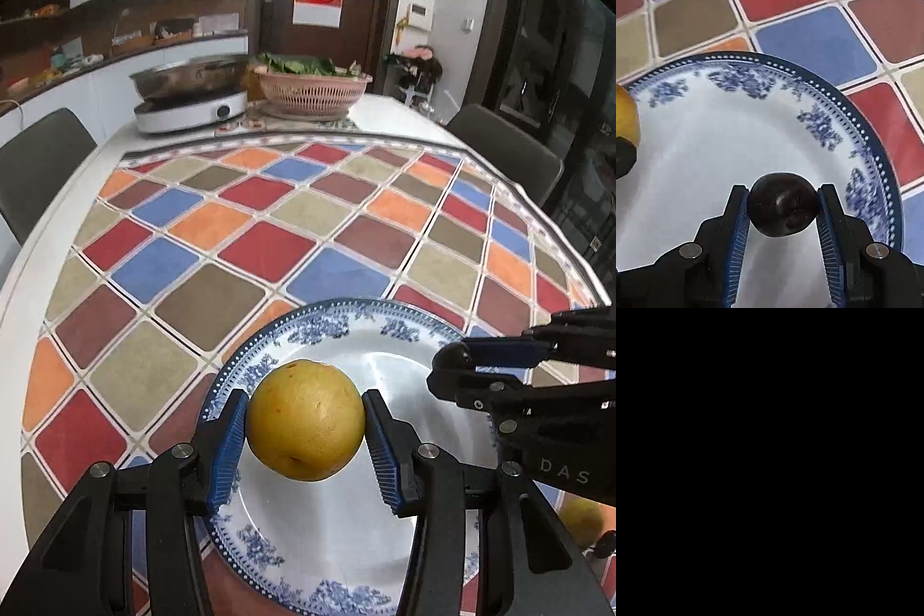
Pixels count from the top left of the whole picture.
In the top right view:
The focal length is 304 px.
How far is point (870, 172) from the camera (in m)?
0.155
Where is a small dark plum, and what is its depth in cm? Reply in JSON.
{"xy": [782, 204], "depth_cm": 10.9}
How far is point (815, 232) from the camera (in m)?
0.153
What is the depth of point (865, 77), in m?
0.196
